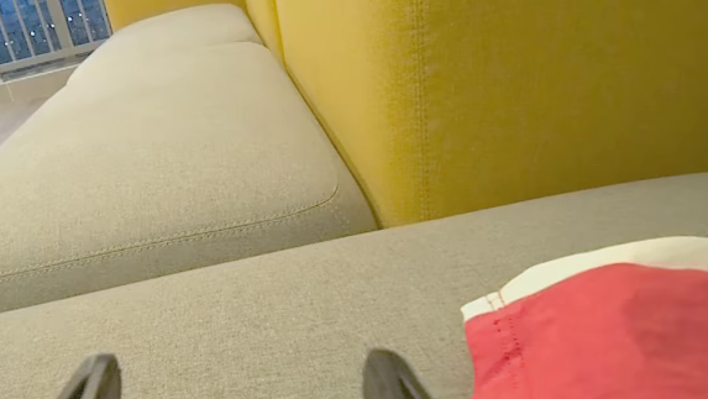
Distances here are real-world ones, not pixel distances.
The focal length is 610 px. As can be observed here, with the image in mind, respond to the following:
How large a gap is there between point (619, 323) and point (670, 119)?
1.292 ft

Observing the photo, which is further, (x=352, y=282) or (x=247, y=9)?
(x=247, y=9)

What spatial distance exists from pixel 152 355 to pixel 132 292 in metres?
0.096

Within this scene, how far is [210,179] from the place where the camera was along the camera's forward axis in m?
0.647

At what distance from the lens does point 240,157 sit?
2.258 ft

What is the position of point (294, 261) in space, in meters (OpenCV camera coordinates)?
(-0.039, 0.042, 0.411)

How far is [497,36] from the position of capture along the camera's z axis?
1.724 ft

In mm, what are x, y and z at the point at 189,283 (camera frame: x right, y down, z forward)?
(-109, 56, 398)

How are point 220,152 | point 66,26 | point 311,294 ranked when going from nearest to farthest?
point 311,294 < point 220,152 < point 66,26

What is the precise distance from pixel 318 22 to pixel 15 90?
290.2 cm

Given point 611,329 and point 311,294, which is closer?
point 611,329

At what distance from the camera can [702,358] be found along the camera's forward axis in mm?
213

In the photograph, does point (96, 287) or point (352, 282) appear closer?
point (352, 282)

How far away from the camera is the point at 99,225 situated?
1.944 feet

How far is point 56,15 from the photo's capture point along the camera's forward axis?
3.238m

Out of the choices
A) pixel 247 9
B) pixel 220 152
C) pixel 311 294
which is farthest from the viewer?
pixel 247 9

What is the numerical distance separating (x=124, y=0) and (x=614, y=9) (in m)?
2.379

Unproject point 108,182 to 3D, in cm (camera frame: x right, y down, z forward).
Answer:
(-27.5, -2.2, 66.2)

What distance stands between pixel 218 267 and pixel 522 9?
1.003ft

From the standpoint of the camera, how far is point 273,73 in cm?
111.5

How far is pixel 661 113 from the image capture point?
1.856 ft

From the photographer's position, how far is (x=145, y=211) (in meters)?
0.606

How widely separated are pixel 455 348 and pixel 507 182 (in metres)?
0.302
